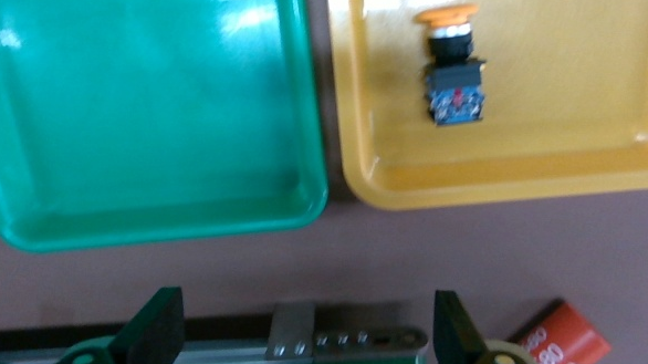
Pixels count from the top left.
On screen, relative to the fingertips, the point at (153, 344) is lower.
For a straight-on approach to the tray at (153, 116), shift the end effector 0.13 metres to the left and 0.06 metres up.
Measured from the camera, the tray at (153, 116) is 0.32 metres away.
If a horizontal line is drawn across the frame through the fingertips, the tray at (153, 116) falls above it.
